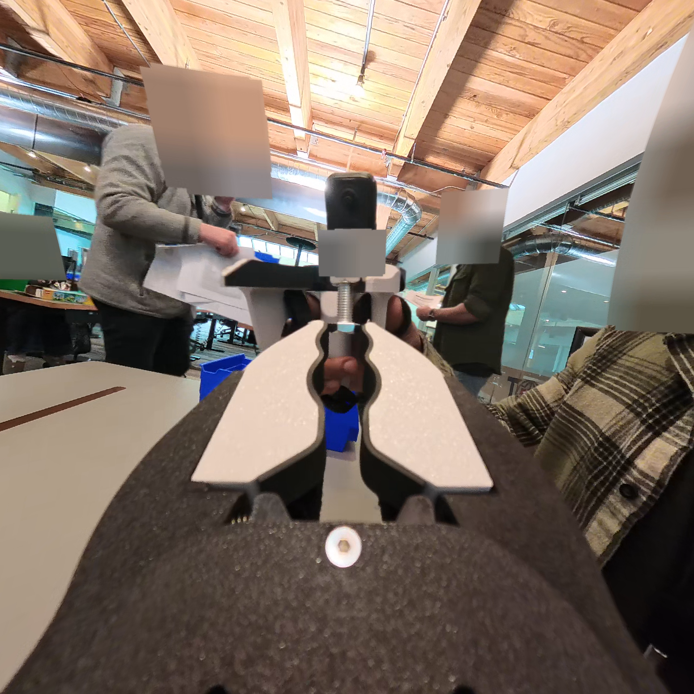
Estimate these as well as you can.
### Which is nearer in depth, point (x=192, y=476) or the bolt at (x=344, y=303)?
point (x=192, y=476)

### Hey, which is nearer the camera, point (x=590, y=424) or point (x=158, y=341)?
point (x=590, y=424)

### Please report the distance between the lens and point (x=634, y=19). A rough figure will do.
197 centimeters

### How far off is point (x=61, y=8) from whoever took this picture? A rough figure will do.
287 centimeters

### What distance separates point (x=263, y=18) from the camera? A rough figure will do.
253 centimeters

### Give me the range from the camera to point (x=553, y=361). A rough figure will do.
325 centimeters

